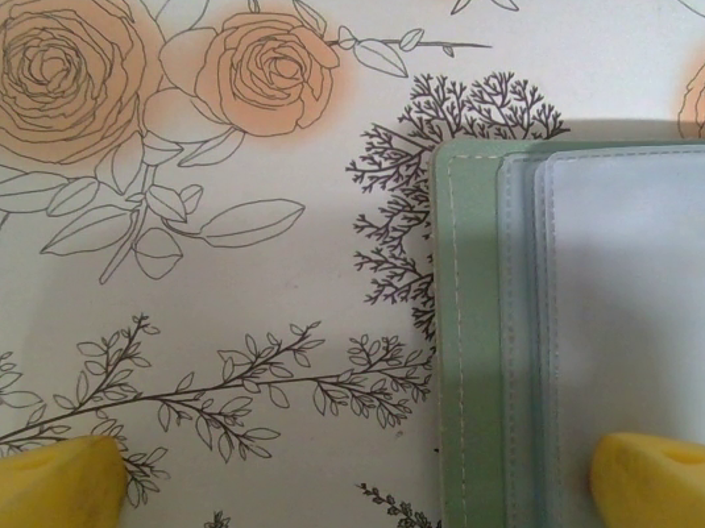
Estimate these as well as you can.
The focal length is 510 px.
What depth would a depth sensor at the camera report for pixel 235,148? It's about 4.0 inches away.
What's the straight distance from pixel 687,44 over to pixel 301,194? Somewhere around 3.5 inches.
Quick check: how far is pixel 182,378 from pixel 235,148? I get 1.8 inches.
